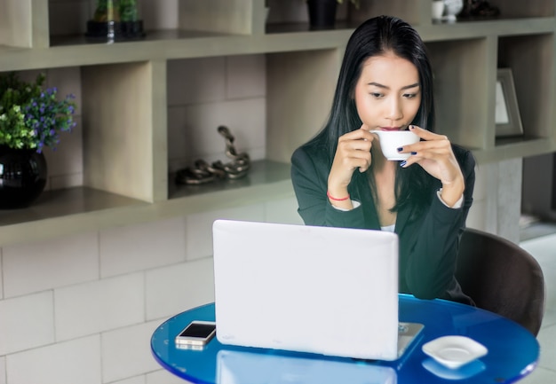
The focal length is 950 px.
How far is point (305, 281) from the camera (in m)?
1.691
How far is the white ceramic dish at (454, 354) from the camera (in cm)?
174.9
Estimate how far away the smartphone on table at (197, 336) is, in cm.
185.0
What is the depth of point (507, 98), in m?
3.590
